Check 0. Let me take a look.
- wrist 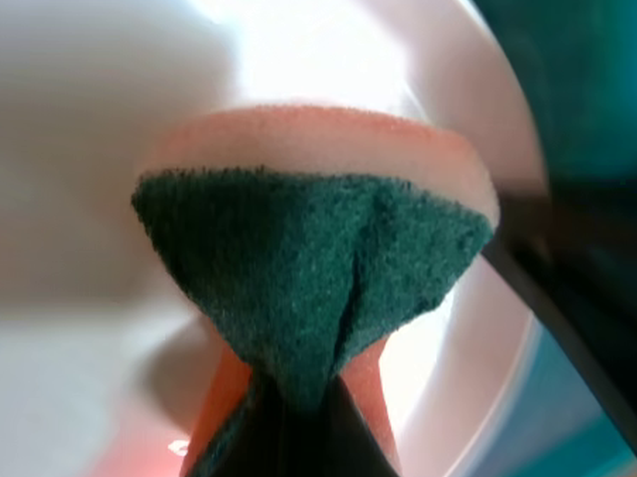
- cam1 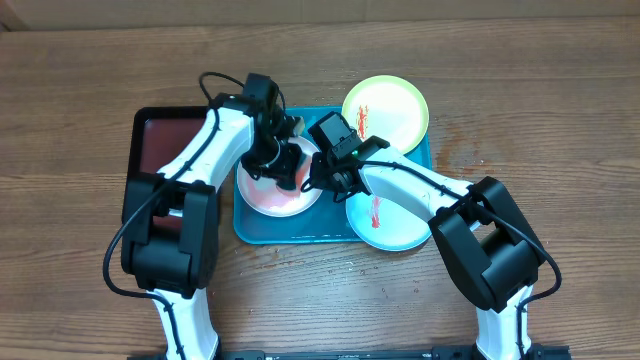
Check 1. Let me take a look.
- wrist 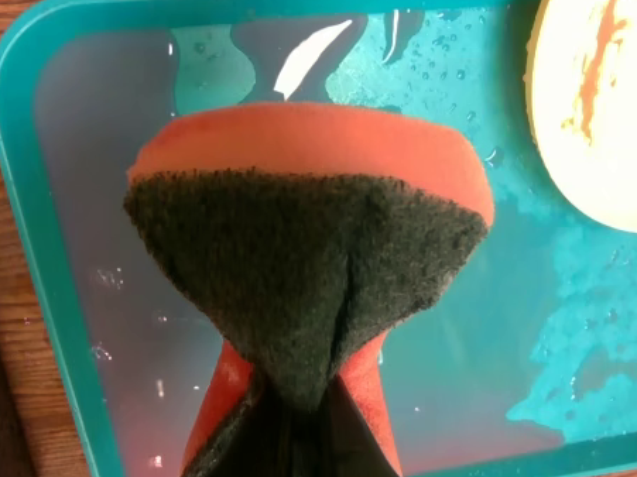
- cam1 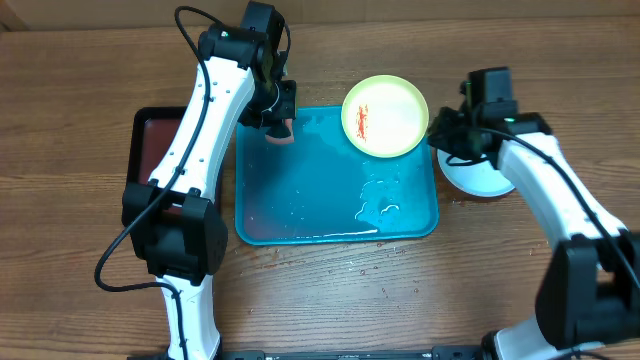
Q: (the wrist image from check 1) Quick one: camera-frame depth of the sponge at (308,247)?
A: 69 mm
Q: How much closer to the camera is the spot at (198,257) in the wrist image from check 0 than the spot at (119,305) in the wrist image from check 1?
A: 156 mm
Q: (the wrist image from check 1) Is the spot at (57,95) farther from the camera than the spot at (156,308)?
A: no
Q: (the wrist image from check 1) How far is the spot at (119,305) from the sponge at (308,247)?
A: 194 mm
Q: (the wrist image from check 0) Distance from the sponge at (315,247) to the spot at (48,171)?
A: 60 mm
